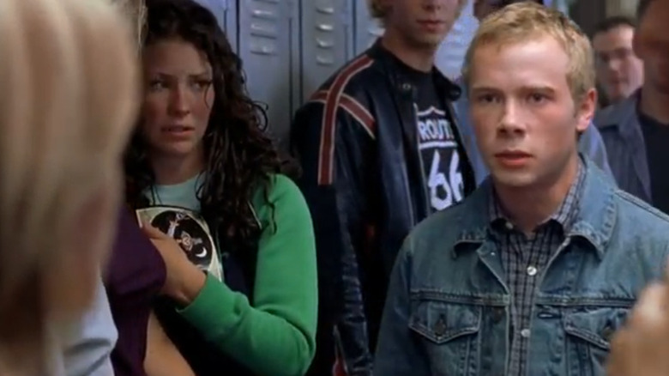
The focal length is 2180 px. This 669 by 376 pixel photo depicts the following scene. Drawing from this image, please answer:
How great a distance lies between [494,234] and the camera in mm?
2908

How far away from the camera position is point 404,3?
430 centimetres

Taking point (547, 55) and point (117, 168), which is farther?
point (547, 55)

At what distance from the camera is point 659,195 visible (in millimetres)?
4169

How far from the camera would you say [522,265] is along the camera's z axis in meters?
2.87

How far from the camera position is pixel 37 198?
128 centimetres

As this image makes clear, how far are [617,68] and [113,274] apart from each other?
4.13 metres

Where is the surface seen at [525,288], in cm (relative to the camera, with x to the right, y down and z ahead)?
(25, 13, 284)

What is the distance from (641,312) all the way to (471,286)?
1.35 metres

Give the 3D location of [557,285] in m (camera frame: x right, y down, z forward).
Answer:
(0.29, 0.13, 2.81)

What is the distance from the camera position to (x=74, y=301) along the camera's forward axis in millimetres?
1419

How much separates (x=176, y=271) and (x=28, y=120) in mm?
1890

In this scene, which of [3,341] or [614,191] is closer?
[3,341]

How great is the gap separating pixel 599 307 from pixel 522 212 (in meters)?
0.18

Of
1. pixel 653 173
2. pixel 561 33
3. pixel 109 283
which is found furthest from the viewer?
pixel 653 173

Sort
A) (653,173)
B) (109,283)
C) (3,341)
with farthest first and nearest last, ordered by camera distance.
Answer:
1. (653,173)
2. (109,283)
3. (3,341)

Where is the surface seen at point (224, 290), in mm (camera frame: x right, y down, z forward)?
(-163, 151, 3214)

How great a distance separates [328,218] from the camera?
4.00m

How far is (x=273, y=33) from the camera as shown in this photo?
15.0 ft

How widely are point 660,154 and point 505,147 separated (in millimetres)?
1471

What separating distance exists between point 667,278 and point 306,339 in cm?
186

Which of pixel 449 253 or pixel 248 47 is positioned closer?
pixel 449 253

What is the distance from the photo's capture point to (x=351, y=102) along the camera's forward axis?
413 cm
